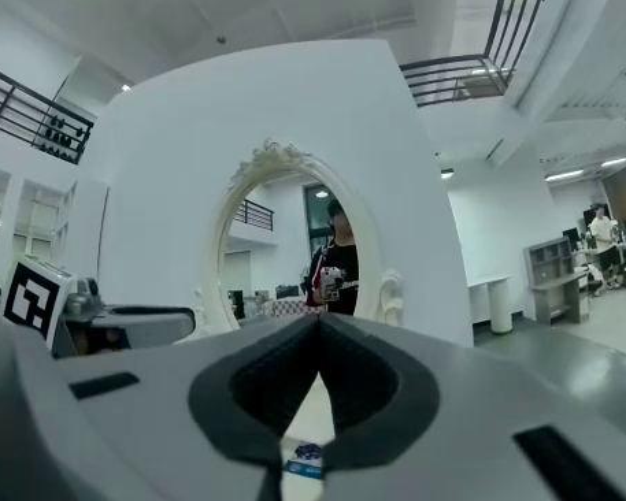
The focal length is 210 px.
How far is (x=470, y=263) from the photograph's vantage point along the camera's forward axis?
8.574 feet

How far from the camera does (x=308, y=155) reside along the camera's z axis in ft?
1.730

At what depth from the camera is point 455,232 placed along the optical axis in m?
0.440

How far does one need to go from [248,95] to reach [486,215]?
136.21 inches

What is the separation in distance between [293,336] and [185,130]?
1060mm

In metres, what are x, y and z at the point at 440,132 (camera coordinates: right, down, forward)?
(1.558, -1.391, 1.985)

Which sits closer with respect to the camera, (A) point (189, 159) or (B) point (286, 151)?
(B) point (286, 151)

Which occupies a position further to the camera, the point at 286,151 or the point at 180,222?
the point at 180,222

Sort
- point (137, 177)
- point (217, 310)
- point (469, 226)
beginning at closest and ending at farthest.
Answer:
point (217, 310)
point (137, 177)
point (469, 226)

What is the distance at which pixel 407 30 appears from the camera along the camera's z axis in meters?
2.540

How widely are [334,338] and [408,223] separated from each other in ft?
1.463

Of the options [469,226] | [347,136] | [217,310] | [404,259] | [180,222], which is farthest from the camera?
[469,226]

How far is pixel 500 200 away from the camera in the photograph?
8.052 ft

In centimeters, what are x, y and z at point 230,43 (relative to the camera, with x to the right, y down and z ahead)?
(-179.8, -419.6, 283.3)

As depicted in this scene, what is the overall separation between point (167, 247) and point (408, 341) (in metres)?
0.865

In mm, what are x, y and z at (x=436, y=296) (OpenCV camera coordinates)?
(285, 115, 443)

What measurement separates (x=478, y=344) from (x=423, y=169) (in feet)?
9.319

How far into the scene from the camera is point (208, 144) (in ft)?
2.284

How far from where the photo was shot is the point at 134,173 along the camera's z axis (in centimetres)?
87.2

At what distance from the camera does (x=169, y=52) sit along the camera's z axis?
2.774 meters

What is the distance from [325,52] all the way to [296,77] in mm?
171

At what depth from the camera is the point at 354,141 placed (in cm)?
52.2

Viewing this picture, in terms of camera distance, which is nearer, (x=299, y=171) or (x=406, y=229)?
(x=406, y=229)
